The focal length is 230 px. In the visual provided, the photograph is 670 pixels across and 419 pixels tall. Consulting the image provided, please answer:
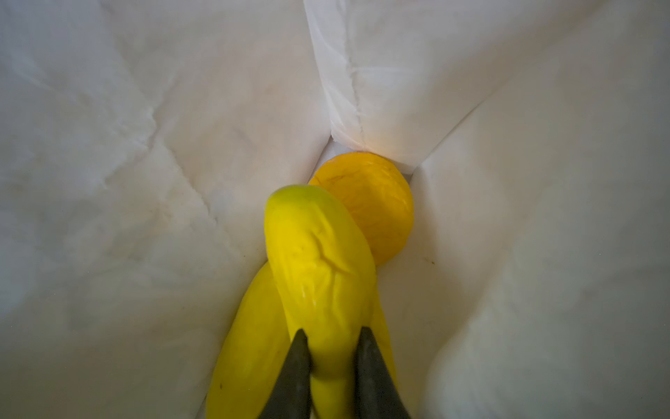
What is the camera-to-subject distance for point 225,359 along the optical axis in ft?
0.45

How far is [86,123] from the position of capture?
75 millimetres

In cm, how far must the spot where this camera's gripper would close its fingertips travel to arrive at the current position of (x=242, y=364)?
6.4

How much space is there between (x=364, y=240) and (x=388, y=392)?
0.156 ft

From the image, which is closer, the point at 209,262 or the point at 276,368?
the point at 276,368

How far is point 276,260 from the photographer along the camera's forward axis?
0.09m

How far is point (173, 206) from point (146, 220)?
12 millimetres

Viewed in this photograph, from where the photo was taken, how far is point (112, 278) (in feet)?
0.35

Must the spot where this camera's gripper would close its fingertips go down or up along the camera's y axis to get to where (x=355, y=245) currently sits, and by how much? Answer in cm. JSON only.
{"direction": "up", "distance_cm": 3.7}

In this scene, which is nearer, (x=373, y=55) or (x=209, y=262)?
(x=373, y=55)

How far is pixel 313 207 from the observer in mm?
89

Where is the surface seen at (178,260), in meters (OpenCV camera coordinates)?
(-0.086, 0.027, 0.129)

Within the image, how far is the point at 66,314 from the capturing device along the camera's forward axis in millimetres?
100

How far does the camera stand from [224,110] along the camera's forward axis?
0.11 m

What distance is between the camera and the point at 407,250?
14.9cm

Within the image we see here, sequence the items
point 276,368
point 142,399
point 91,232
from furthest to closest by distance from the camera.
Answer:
point 142,399 > point 276,368 > point 91,232

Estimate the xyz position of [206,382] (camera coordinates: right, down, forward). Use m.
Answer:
(-0.093, 0.119, 0.170)

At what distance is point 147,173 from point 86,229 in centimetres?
2.9

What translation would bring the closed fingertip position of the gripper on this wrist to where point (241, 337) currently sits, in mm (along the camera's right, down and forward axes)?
(-52, 19, 39)

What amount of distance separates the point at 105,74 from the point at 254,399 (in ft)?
0.45

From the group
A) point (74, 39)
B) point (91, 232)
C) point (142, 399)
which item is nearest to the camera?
point (74, 39)

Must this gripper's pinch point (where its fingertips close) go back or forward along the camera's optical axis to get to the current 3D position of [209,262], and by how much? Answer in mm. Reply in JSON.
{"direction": "forward", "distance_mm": 49}

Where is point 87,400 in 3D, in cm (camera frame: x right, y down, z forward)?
(-12.3, 9.0, 11.7)

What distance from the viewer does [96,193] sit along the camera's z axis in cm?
8.7

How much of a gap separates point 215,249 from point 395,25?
0.14 meters

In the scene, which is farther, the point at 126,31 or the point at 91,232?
the point at 91,232

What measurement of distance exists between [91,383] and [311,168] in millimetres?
167
